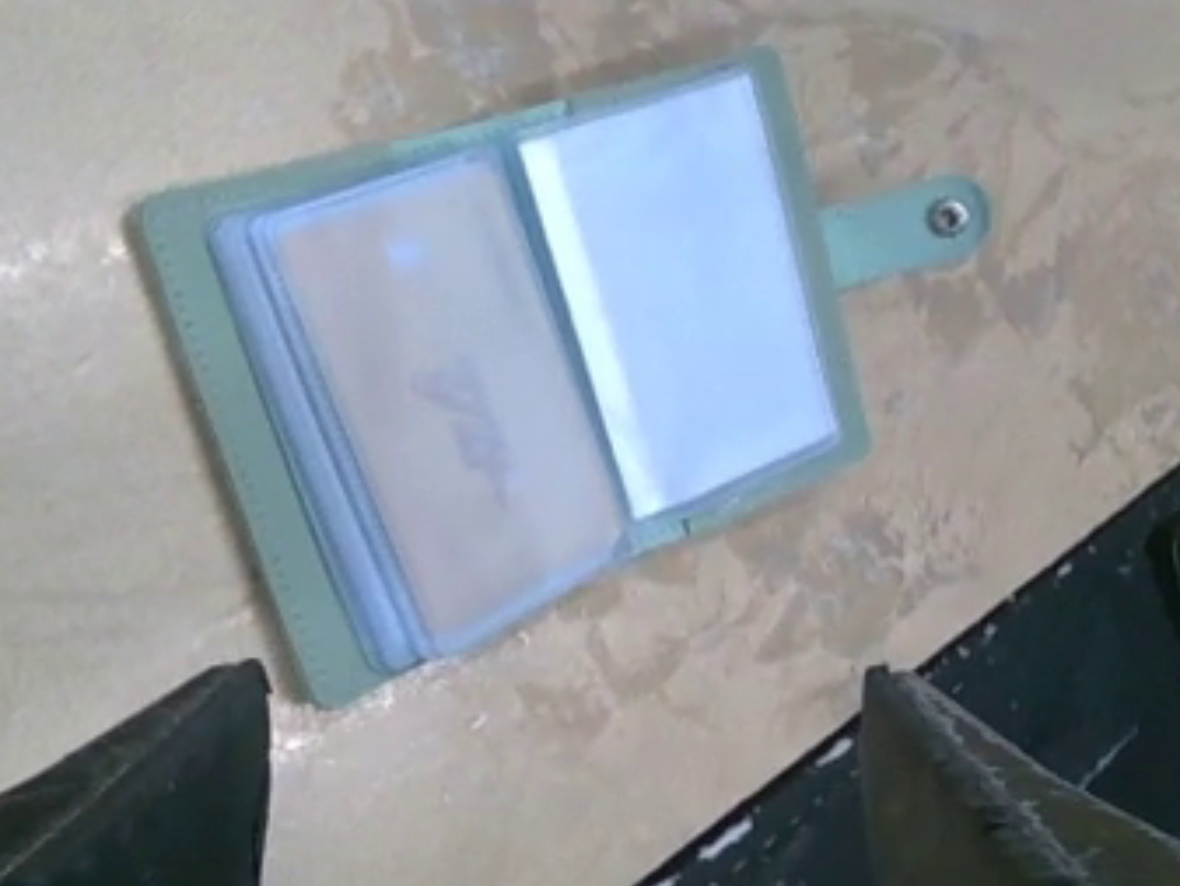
**Is the measured width of the light teal card holder at (x=351, y=621) above 5.4 cm? Format: JSON**
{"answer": true}

**Assuming the camera doesn't move, which way should the light teal card holder at (x=351, y=621) be pushed sideways so it sits in the horizontal centre of the image? Format: JSON**
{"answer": "right"}

